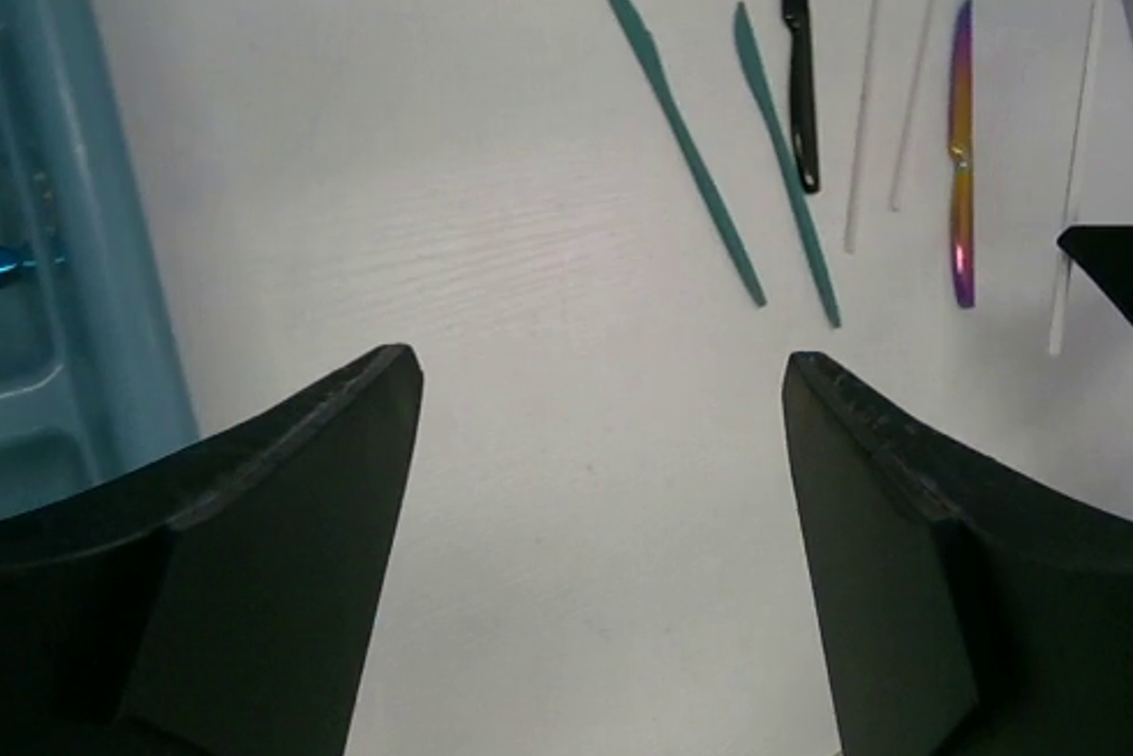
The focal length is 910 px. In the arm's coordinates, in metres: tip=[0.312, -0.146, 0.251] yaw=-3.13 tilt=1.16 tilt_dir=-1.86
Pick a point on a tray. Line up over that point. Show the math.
Tray: pixel (91, 206)
Where the gripper would land: (275, 404)
Gap right in the picture ≈ -0.070 m
Gap up in the picture ≈ 0.049 m
Picture right, in the arm's axes = (cos(yaw), sin(yaw)) = (cos(-3.13), sin(-3.13)) = (-1.000, -0.012)
Picture up, in the arm's axes = (-sin(yaw), cos(yaw)) = (0.012, -1.000)
Move = gap right · picture right + gap up · picture up = -0.070 · (-1.000, -0.012) + 0.049 · (0.012, -1.000) = (0.071, -0.048) m
New position = tip + move = (0.312, -0.146) + (0.071, -0.048) = (0.383, -0.194) m
Length of the move = √(0.071² + (-0.048)²) = 0.086 m
Lined up already (within 0.02 m)? 0.086 ≥ 0.02, so no
